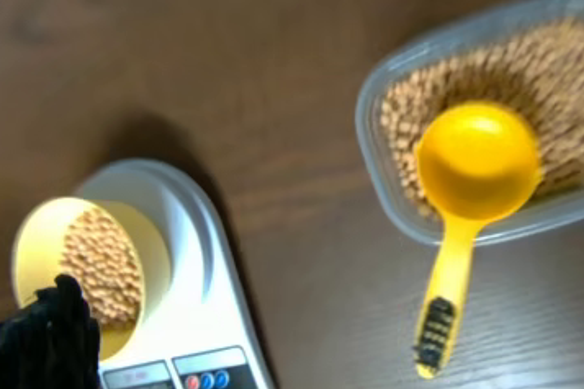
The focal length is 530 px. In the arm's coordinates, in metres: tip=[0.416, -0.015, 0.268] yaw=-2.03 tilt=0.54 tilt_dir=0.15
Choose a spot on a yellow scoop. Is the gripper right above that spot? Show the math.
Yellow scoop: pixel (478, 146)
Going straight down, the gripper lands at: (466, 191)
Error right in the image ~ 0.006 m
Error up in the image ~ 0.025 m
Image right, in the arm's axes = (cos(yaw), sin(yaw)) = (cos(-2.03), sin(-2.03)) = (-0.443, -0.896)
Image up, in the arm's axes = (-sin(yaw), cos(yaw)) = (0.896, -0.443)
Move = error right * image right + error up * image up = 0.006 * (-0.443, -0.896) + 0.025 * (0.896, -0.443) = (0.020, -0.016) m
New position = tip + move = (0.416, -0.015) + (0.020, -0.016) = (0.436, -0.031) m
Length of the move = sqrt(0.020**2 + (-0.016)**2) = 0.026 m
Lined up (within 0.02 m)? 0.026 >= 0.02, so no
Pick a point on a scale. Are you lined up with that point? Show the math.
Scale: pixel (187, 375)
Going straight down, the gripper lands at: (466, 191)
Error right in the image ~ -0.220 m
Error up in the image ~ -0.162 m
Image right, in the arm's axes = (cos(yaw), sin(yaw)) = (cos(-2.03), sin(-2.03)) = (-0.443, -0.896)
Image up, in the arm's axes = (-sin(yaw), cos(yaw)) = (0.896, -0.443)
Move = error right * image right + error up * image up = -0.220 * (-0.443, -0.896) + (-0.162) * (0.896, -0.443) = (-0.048, 0.269) m
New position = tip + move = (0.416, -0.015) + (-0.048, 0.269) = (0.368, 0.254) m
Length of the move = sqrt((-0.048)**2 + 0.269**2) = 0.273 m
Lined up (within 0.02 m)? 0.273 >= 0.02, so no
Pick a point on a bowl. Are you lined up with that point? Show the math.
Bowl: pixel (44, 226)
Going straight down, the gripper lands at: (466, 191)
Error right in the image ~ -0.307 m
Error up in the image ~ -0.041 m
Image right, in the arm's axes = (cos(yaw), sin(yaw)) = (cos(-2.03), sin(-2.03)) = (-0.443, -0.896)
Image up, in the arm's axes = (-sin(yaw), cos(yaw)) = (0.896, -0.443)
Move = error right * image right + error up * image up = -0.307 * (-0.443, -0.896) + (-0.041) * (0.896, -0.443) = (0.099, 0.293) m
New position = tip + move = (0.416, -0.015) + (0.099, 0.293) = (0.515, 0.278) m
Length of the move = sqrt(0.099**2 + 0.293**2) = 0.309 m
Lined up (within 0.02 m)? 0.309 >= 0.02, so no
